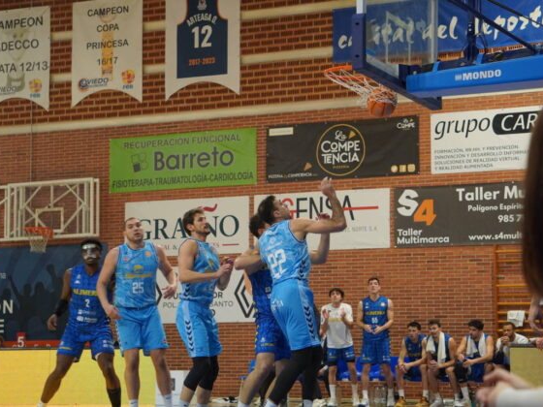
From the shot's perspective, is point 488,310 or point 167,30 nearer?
point 488,310

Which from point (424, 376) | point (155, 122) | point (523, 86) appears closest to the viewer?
point (523, 86)

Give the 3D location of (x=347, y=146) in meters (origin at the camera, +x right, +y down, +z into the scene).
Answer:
(1.46, -1.09, 17.26)

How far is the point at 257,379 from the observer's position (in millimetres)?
8157

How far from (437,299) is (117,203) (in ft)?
23.2

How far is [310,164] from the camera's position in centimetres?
1753

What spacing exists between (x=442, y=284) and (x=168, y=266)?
723 centimetres

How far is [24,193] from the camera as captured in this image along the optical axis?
64.2ft

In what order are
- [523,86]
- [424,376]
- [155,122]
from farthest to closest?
1. [155,122]
2. [424,376]
3. [523,86]

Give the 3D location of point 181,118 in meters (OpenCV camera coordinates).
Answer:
(-1.87, -1.77, 18.81)

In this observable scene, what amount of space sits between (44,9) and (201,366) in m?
13.2

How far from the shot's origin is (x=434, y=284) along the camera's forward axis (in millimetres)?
16356

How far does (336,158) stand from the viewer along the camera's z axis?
17336 mm

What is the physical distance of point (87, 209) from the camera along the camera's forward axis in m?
19.1

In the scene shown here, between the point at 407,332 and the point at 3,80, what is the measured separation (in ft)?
35.0

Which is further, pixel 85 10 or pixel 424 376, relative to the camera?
pixel 85 10

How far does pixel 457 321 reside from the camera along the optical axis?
16.1 m

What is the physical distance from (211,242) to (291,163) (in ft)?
7.48

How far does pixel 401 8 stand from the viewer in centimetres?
980

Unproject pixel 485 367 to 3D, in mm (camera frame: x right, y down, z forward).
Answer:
(3538, 2720, 14907)

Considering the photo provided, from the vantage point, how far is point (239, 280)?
17.8 meters

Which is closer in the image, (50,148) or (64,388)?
(64,388)

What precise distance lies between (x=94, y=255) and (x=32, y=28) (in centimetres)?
1088
